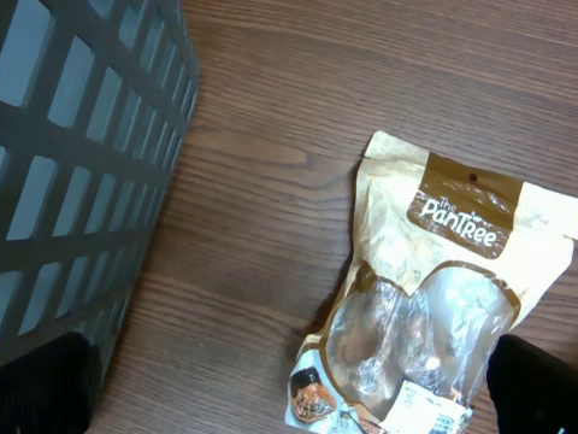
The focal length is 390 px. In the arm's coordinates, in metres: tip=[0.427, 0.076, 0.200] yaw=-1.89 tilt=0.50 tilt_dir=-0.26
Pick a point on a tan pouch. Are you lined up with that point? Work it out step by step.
Tan pouch: pixel (465, 234)
Going straight down, the gripper lands at: (289, 276)
Error right in the picture ≈ 0.124 m
Error up in the picture ≈ 0.034 m
Picture right, in the arm's axes = (cos(yaw), sin(yaw)) = (cos(-1.89), sin(-1.89)) = (-0.314, -0.949)
Picture up, in the arm's axes = (-sin(yaw), cos(yaw)) = (0.949, -0.314)
Move = error right · picture right + error up · picture up = 0.124 · (-0.314, -0.949) + 0.034 · (0.949, -0.314) = (-0.007, -0.128) m
Target = tip + move = (0.427, 0.076) + (-0.007, -0.128) = (0.420, -0.052) m
Distance to move = √((-0.007)² + (-0.128)²) = 0.128 m
Lined up (within 0.02 m)? 0.128 ≥ 0.02, so no
